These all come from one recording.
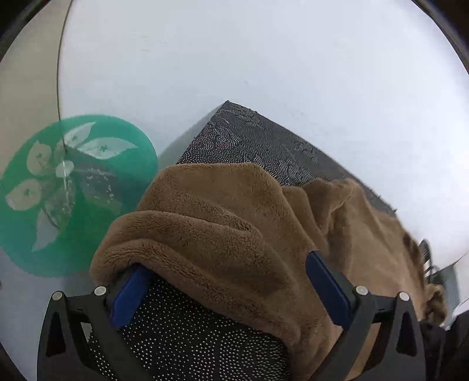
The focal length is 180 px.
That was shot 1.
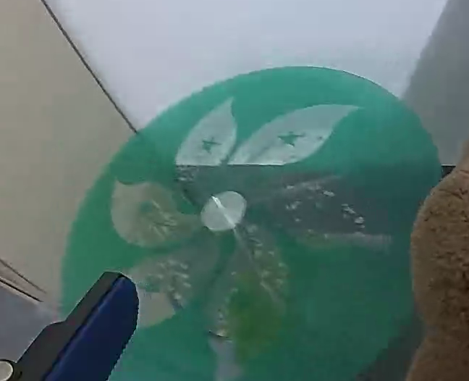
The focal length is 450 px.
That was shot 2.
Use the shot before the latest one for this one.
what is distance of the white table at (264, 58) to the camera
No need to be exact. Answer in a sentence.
The distance between the lens and the white table at (264, 58) is 29 centimetres.
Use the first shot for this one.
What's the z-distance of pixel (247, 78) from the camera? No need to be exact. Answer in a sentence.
Relative to the camera, pixel (247, 78) sits at a depth of 33 centimetres.
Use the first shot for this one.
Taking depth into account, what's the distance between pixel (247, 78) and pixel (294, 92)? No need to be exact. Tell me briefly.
Pixel (247, 78) and pixel (294, 92) are 11 centimetres apart.
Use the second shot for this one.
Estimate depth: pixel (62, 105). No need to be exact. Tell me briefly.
The depth at pixel (62, 105) is 71 centimetres.
